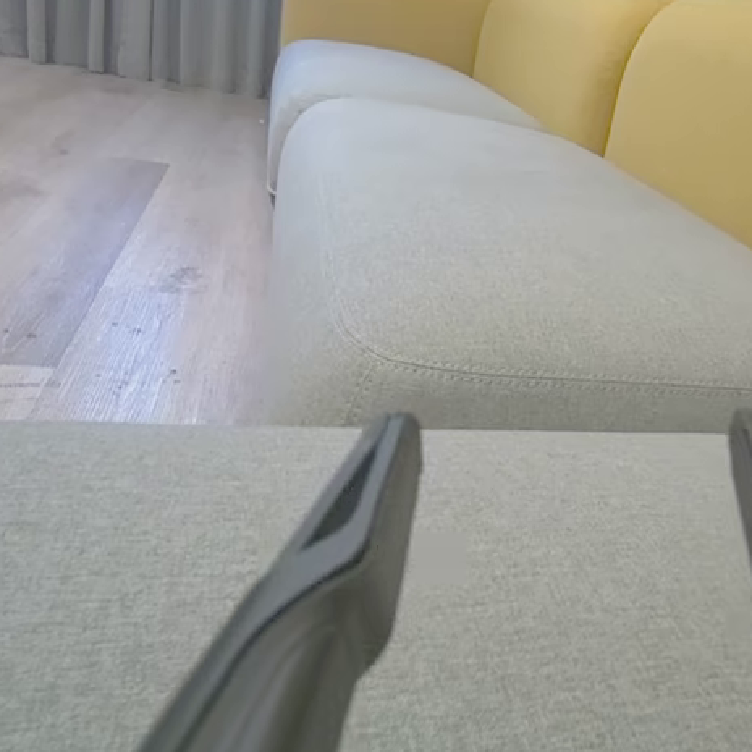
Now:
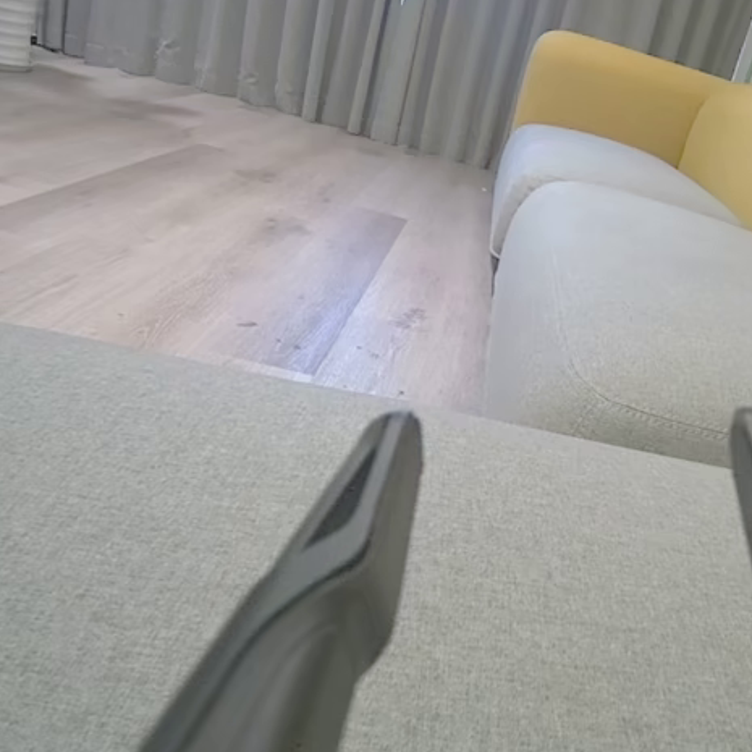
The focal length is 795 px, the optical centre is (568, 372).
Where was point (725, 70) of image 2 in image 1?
out of view
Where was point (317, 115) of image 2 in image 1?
[48, 54]
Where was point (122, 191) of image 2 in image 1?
out of view
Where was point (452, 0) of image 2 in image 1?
out of view
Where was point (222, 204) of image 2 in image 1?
out of view
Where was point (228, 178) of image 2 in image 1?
out of view
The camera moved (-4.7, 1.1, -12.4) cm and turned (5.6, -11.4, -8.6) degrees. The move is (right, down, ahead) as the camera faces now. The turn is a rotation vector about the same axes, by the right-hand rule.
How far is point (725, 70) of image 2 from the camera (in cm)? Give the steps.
Same point in image 1: out of view, so can't triangulate
Depth by eye ≈ 359.5 cm
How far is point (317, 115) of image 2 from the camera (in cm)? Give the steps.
Same point in image 1: (48, 54)
Lens distortion: too large to triangulate
Depth by eye ≈ 353.0 cm
